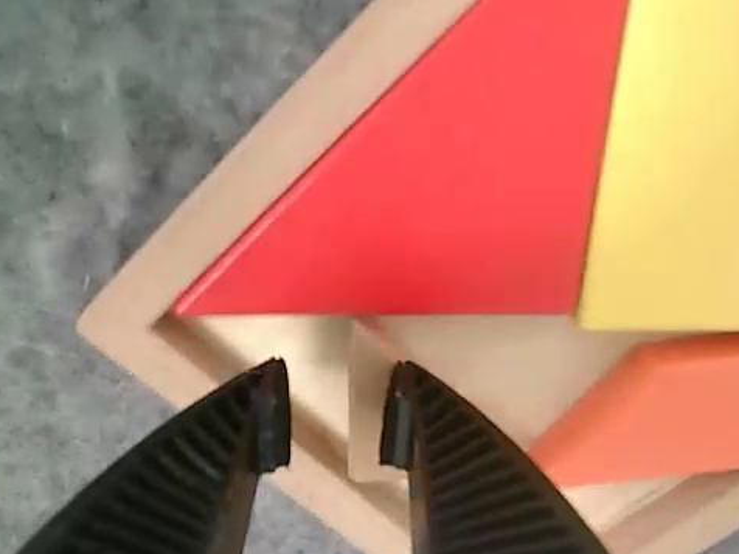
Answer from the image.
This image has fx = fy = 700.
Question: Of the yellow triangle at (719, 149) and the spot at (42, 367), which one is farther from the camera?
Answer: the spot at (42, 367)

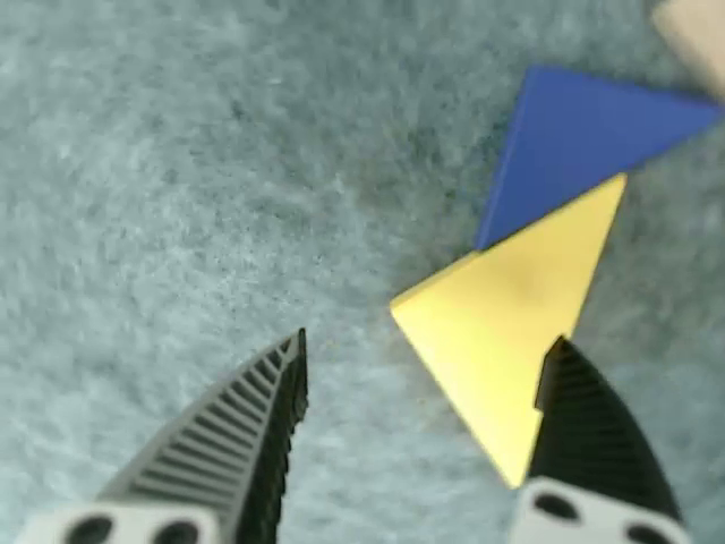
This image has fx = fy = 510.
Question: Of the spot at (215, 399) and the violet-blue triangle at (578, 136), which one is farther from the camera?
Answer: the violet-blue triangle at (578, 136)

